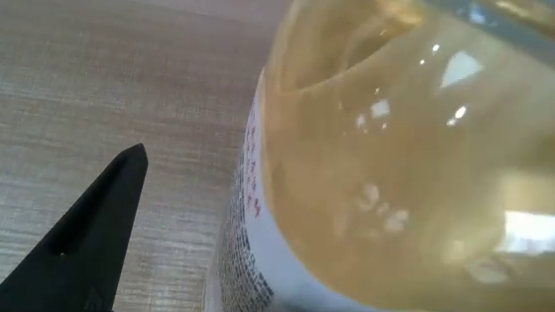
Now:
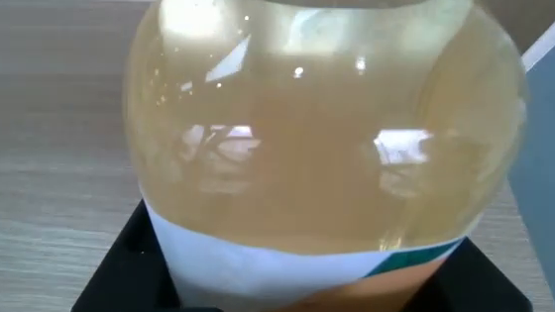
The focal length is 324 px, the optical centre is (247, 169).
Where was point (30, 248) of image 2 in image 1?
out of view
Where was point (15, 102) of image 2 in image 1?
out of view
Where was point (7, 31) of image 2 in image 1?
out of view
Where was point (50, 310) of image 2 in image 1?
out of view
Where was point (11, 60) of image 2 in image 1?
out of view
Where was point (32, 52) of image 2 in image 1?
out of view
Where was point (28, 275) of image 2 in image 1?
out of view
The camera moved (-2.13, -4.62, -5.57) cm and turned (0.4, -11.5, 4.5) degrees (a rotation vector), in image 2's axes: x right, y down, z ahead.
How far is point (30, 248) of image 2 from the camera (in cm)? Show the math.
Match in image 1: out of view, so can't triangulate
Estimated depth ≈ 21.4 cm
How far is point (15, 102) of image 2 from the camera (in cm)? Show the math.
Match in image 1: out of view, so can't triangulate
Estimated depth ≈ 26.1 cm
